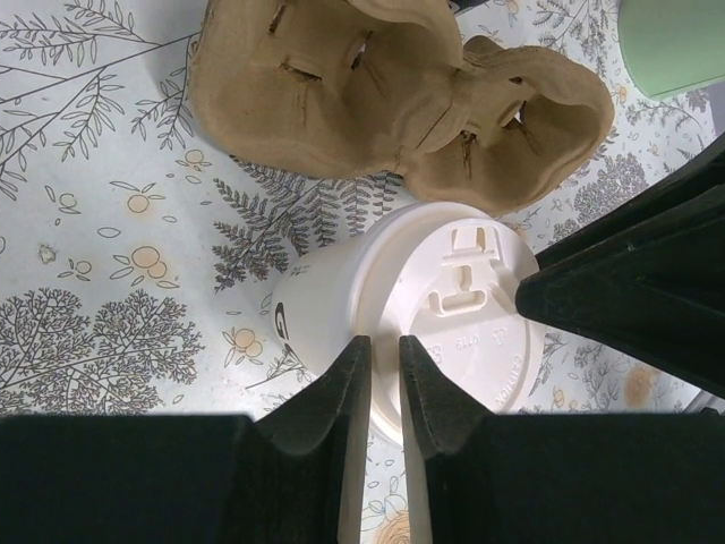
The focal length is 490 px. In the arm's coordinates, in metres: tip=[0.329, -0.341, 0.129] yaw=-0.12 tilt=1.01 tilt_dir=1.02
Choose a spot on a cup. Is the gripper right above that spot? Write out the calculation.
Cup: at (421, 278)
Where the gripper would land: (310, 324)
Offset right in the picture: about 0.011 m
Offset up in the picture: about 0.018 m
Picture right, in the arm's axes = (cos(yaw), sin(yaw)) = (cos(-0.12), sin(-0.12)) = (0.993, -0.120)
Picture up, in the arm's axes = (-sin(yaw), cos(yaw)) = (0.120, 0.993)
Move = offset right * picture right + offset up * picture up = 0.011 * (0.993, -0.120) + 0.018 * (0.120, 0.993) = (0.013, 0.017) m
Goal = tip + move = (0.329, -0.341) + (0.013, 0.017) = (0.342, -0.324) m
Length of the move = sqrt(0.013^2 + 0.017^2) = 0.021 m
Lined up (within 0.02 m)? 0.021 >= 0.02, so no
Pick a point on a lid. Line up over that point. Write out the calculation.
Lid: at (462, 269)
Where the gripper would land: (310, 324)
Offset right in the picture: about 0.031 m
Offset up in the picture: about 0.022 m
Picture right, in the arm's axes = (cos(yaw), sin(yaw)) = (cos(-0.12), sin(-0.12)) = (0.993, -0.120)
Picture up, in the arm's axes = (-sin(yaw), cos(yaw)) = (0.120, 0.993)
Move = offset right * picture right + offset up * picture up = 0.031 * (0.993, -0.120) + 0.022 * (0.120, 0.993) = (0.033, 0.018) m
Goal = tip + move = (0.329, -0.341) + (0.033, 0.018) = (0.362, -0.323) m
Length of the move = sqrt(0.033^2 + 0.018^2) = 0.038 m
Lined up already (within 0.02 m)? 0.038 >= 0.02, so no
